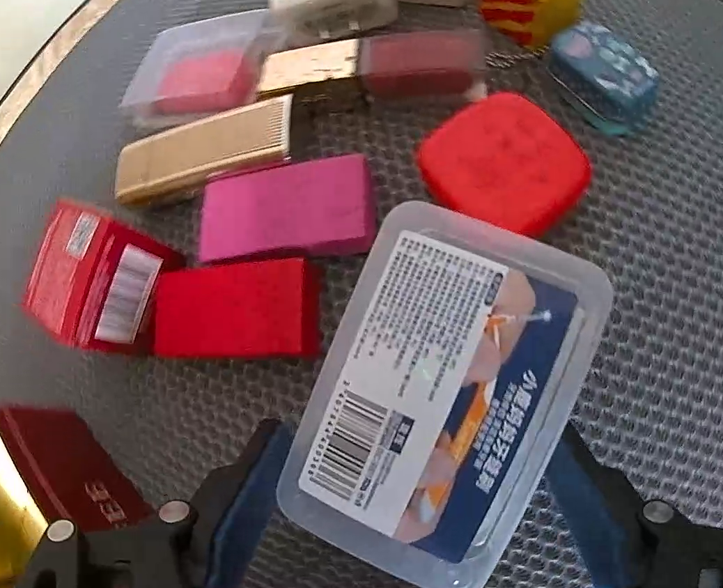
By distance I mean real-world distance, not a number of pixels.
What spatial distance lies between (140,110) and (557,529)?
0.702 ft

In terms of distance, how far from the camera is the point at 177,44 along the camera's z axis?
0.15 metres

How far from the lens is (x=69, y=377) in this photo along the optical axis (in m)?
0.16

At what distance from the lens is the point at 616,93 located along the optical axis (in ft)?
0.34

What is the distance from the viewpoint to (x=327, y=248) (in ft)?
0.41

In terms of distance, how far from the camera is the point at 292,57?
13.2 centimetres

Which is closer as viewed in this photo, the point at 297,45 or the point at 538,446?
the point at 538,446

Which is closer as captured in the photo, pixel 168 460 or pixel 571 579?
pixel 571 579

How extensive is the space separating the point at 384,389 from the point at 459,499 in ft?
0.10

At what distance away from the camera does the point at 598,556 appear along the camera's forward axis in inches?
2.45

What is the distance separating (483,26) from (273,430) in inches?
6.31

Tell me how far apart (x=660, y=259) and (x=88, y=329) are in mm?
177

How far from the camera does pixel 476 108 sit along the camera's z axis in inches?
4.53

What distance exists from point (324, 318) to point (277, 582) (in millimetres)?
91

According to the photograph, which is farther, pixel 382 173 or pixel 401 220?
pixel 382 173

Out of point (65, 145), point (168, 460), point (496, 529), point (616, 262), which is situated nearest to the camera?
point (496, 529)

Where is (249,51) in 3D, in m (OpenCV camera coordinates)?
(-0.046, -0.092, 0.141)

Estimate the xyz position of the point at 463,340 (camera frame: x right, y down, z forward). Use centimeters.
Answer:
(2.1, 1.0, 8.7)

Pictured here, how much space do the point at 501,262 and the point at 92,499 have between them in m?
0.15

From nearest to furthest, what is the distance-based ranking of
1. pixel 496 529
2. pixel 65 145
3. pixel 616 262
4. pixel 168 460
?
1. pixel 496 529
2. pixel 616 262
3. pixel 168 460
4. pixel 65 145

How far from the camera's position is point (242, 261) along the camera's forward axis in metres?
0.13

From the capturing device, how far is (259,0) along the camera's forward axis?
0.18 m

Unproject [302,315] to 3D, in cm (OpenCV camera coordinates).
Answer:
(-1.7, 0.6, 12.0)
